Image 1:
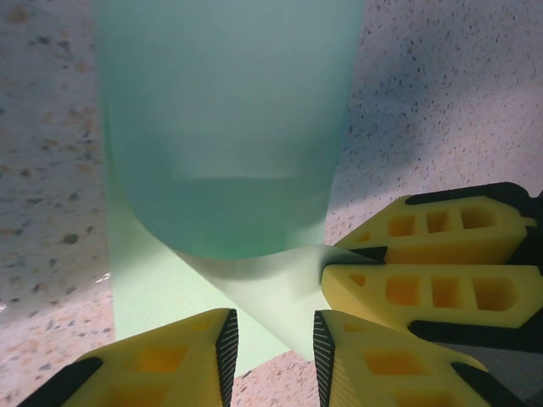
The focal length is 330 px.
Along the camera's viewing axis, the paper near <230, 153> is five inches out.
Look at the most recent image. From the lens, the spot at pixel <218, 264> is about five inches away.
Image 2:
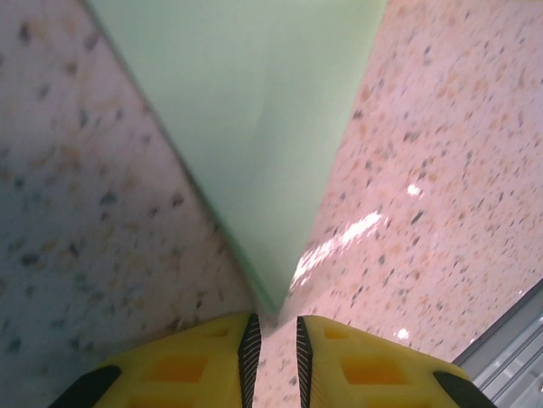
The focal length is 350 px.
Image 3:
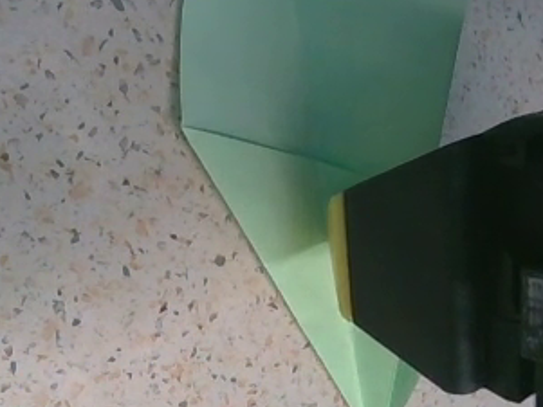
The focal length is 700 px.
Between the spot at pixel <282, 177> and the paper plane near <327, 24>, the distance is two inches.
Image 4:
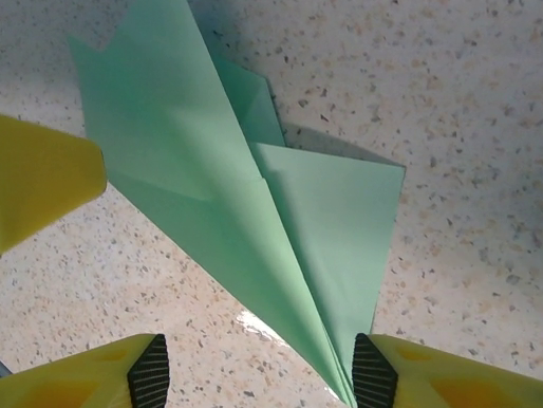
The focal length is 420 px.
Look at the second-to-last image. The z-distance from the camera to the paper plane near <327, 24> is nine inches.
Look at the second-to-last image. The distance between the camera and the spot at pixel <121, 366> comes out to seven inches.
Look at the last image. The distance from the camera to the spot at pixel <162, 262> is nine inches.
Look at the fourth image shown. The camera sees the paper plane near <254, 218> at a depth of seven inches.
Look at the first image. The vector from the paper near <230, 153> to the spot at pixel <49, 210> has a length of two inches.
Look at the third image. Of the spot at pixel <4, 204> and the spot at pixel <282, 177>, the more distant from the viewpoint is the spot at pixel <282, 177>.
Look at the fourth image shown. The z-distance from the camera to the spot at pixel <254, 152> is seven inches.
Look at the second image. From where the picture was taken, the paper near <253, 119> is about three inches away.
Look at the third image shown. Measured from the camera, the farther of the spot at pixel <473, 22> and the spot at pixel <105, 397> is the spot at pixel <473, 22>.
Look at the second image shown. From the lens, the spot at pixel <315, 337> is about three inches away.
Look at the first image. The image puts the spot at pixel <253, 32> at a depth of four inches.
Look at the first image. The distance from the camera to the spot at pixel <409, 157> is seven inches.
